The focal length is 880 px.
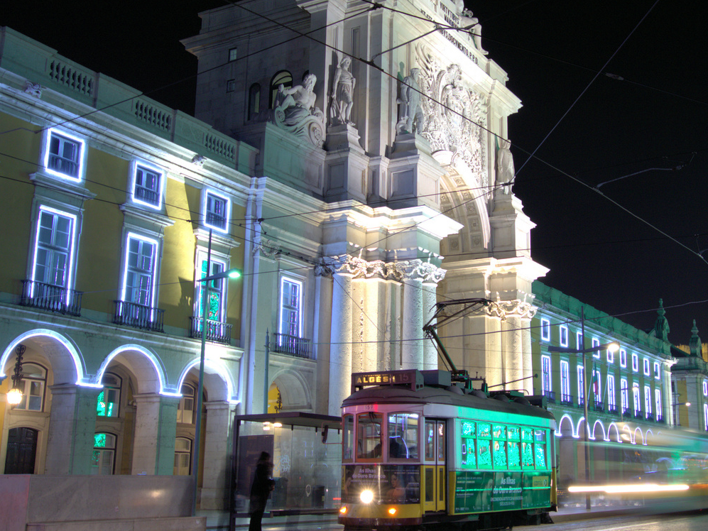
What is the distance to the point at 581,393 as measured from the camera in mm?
60156

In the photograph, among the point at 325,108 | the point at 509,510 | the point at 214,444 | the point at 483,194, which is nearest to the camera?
the point at 509,510

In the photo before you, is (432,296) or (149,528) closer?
(149,528)

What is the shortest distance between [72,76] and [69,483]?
13.6 m

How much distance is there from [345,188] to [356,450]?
51.0 ft

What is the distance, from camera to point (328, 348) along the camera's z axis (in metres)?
31.8

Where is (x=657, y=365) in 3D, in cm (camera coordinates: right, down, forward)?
(2688, 894, 7632)

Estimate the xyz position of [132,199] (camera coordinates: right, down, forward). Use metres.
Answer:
(-6.37, -1.91, 26.11)

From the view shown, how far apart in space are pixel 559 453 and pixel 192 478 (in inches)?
668

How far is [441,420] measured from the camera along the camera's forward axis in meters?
18.3

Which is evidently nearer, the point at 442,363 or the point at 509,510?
the point at 509,510

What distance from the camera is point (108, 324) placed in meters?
24.9

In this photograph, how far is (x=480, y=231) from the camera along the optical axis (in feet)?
135

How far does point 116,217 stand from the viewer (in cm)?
2565

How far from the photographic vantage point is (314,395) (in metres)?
31.5

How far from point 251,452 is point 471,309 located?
16.8 meters

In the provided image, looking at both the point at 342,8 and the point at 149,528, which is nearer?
the point at 149,528

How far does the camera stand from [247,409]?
28.7 meters

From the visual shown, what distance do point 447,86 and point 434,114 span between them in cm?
189

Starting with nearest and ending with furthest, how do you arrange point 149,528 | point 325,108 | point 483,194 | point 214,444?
point 149,528
point 214,444
point 325,108
point 483,194

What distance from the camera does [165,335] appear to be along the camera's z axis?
86.7ft

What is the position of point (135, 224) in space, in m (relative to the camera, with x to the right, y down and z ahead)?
(-6.27, -1.19, 26.06)

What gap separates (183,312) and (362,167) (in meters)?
9.75
